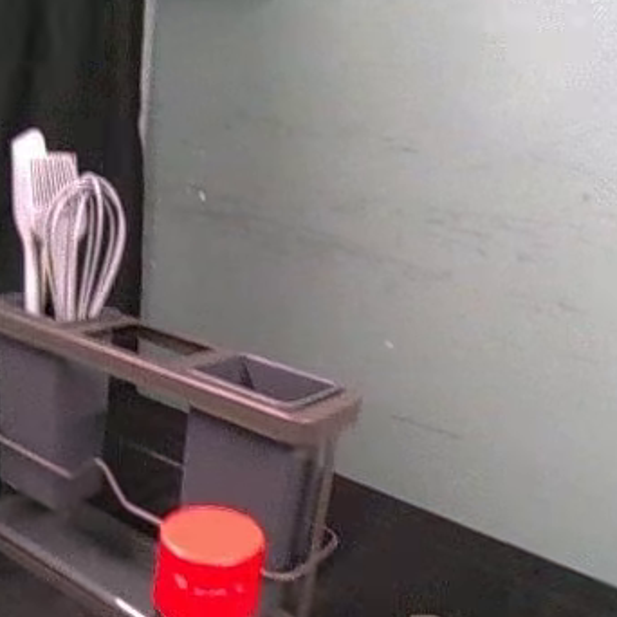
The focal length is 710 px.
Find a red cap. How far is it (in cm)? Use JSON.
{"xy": [211, 549], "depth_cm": 19.3}
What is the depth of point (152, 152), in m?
1.060
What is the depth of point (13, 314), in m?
0.410
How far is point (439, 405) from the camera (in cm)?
87.0
